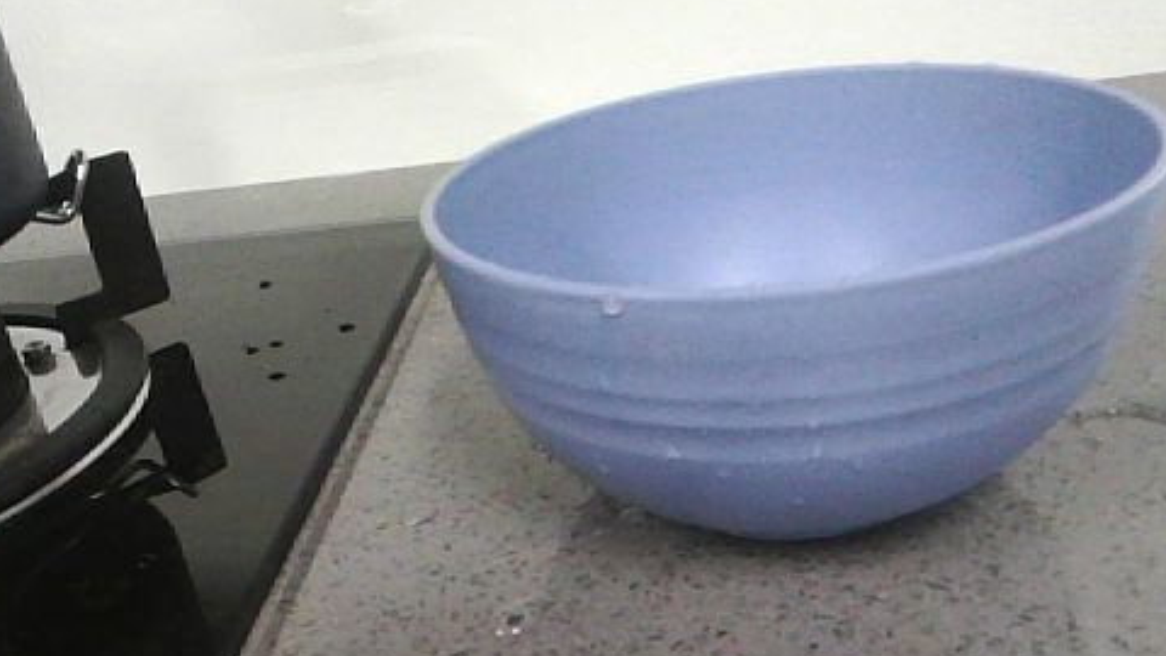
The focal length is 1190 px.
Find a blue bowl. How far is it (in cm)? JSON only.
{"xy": [780, 304], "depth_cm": 18.5}
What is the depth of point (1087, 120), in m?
0.252
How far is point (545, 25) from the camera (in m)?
0.546
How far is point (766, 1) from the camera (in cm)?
54.0
